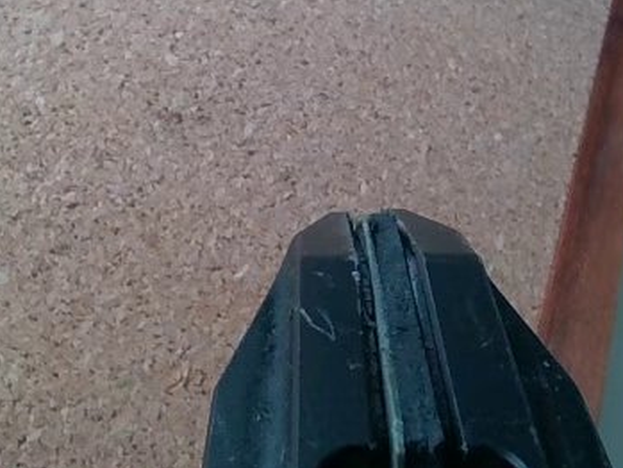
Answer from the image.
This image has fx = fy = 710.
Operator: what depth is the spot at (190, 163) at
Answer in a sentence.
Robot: The z-distance from the camera to the spot at (190, 163) is 182 mm.
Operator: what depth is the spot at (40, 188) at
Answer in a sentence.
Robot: The z-distance from the camera to the spot at (40, 188) is 170 mm.
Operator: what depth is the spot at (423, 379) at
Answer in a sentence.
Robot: The z-distance from the camera to the spot at (423, 379) is 66 mm.
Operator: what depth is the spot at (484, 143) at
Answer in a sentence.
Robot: The z-distance from the camera to the spot at (484, 143) is 204 mm.
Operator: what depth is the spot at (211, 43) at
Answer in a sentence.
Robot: The z-distance from the camera to the spot at (211, 43) is 206 mm.
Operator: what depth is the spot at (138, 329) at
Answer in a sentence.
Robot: The z-distance from the camera to the spot at (138, 329) is 155 mm.
